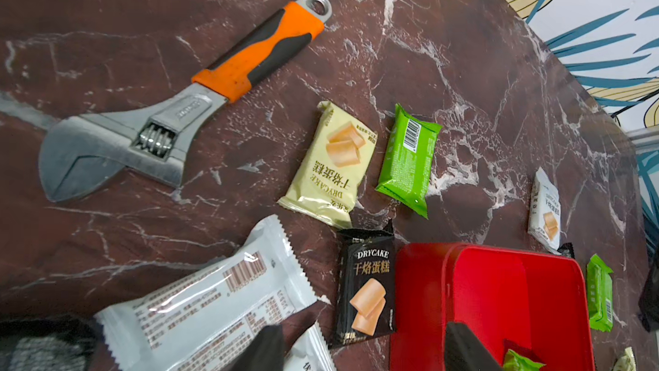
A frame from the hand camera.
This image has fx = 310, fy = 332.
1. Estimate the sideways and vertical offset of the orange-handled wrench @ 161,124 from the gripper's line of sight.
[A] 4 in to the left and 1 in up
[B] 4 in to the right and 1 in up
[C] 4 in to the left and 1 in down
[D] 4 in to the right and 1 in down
A
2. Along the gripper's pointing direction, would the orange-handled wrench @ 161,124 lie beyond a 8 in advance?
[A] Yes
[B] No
B
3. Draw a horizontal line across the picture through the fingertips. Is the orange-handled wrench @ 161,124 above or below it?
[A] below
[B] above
B
